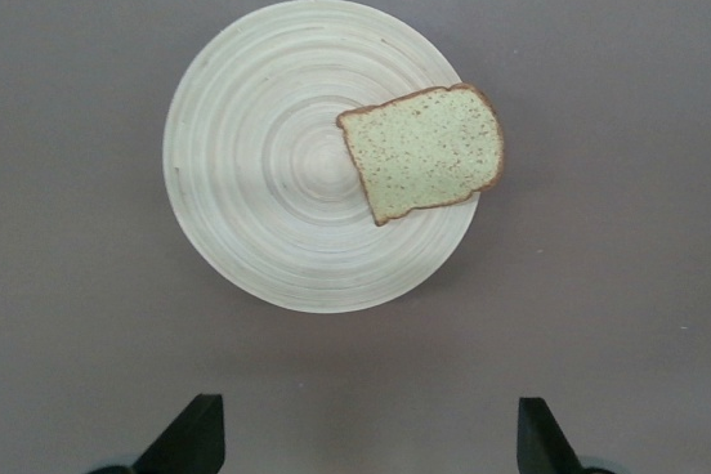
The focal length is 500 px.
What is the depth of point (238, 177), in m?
0.492
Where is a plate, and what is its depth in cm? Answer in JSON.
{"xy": [265, 160], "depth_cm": 49.5}
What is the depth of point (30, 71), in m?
0.462
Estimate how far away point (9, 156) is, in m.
0.481
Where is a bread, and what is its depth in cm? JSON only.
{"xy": [425, 152], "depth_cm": 46.8}
